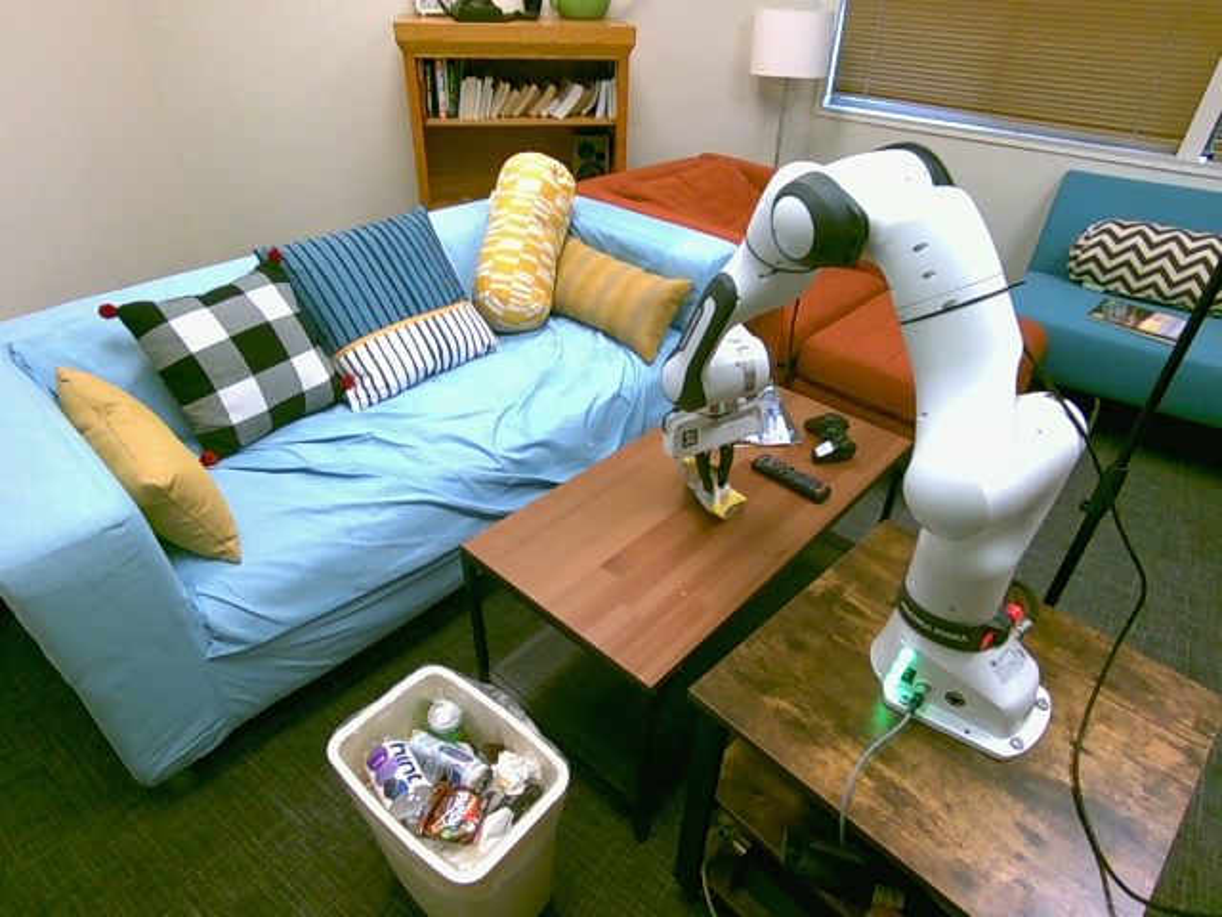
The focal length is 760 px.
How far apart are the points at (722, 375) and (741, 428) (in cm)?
23.2
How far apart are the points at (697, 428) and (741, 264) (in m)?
0.369
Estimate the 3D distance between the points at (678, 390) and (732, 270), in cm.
20.7
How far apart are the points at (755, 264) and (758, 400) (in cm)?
38.7
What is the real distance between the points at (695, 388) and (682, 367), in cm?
3.8
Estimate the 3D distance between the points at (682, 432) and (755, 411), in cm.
15.3
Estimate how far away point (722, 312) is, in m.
1.035
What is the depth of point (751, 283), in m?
1.004
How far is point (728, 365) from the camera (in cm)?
115.4
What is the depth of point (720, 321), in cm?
104.2
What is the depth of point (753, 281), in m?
1.002
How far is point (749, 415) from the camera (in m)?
1.360
